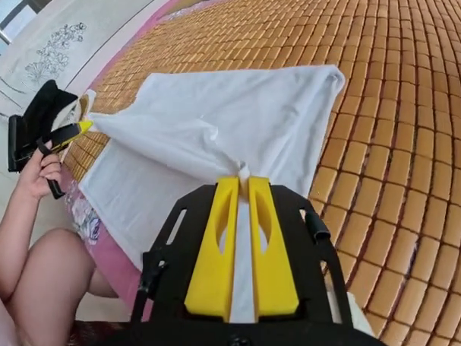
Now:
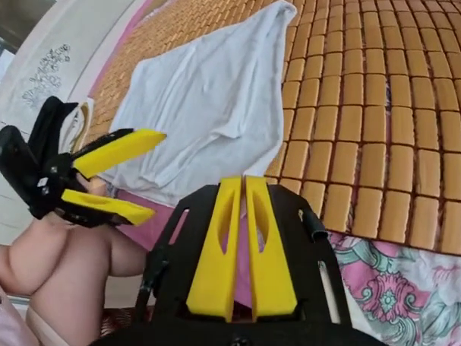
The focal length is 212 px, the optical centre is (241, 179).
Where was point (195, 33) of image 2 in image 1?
[216, 63]
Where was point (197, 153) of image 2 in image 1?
hidden
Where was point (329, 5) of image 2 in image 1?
[381, 95]
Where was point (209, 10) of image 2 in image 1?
[239, 38]
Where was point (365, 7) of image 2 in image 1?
[422, 117]
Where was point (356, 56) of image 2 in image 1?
[396, 195]
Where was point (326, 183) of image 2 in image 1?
hidden
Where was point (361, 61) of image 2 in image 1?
[400, 204]
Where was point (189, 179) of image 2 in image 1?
hidden
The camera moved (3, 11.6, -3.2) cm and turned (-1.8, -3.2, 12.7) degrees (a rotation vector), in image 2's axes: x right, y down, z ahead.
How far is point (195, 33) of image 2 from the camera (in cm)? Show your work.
Match in image 1: (216, 63)
Lens distortion: too large to triangulate
Estimated depth ~ 46.4 cm
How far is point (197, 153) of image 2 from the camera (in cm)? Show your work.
Match in image 1: hidden, so can't triangulate
Estimated depth ~ 29.2 cm
